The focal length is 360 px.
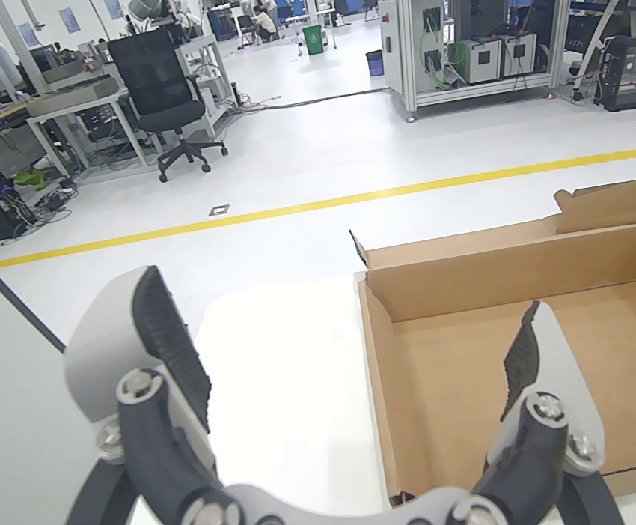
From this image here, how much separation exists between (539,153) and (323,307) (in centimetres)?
229.0

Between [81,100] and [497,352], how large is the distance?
3.75m

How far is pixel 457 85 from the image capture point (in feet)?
9.39

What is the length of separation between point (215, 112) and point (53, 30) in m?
1.91

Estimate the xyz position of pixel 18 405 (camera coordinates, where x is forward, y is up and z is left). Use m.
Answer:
(0.465, -0.187, 0.395)

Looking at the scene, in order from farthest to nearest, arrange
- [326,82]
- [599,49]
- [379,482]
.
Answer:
1. [326,82]
2. [599,49]
3. [379,482]

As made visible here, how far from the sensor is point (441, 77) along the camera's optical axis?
111.07 inches

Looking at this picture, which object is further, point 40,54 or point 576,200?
point 40,54

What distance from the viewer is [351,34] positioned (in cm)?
568.3

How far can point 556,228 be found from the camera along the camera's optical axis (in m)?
0.54

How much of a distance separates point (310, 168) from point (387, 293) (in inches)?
91.53

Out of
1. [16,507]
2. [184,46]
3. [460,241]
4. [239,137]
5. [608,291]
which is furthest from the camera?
[239,137]

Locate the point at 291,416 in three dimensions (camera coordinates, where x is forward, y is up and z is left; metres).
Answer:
(0.344, -0.150, 0.026)

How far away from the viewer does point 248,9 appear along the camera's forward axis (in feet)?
19.28

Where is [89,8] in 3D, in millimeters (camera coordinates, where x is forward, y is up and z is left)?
(3593, 2478, 2238)

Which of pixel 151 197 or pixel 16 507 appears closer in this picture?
pixel 16 507

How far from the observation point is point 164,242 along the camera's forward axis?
2.21 metres

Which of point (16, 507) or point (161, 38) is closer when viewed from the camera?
point (16, 507)

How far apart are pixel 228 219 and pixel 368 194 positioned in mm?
873

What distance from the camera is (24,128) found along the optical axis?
3.44m

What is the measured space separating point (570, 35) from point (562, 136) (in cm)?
115.8

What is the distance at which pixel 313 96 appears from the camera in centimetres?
395.3

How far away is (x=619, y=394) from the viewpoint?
0.27 meters
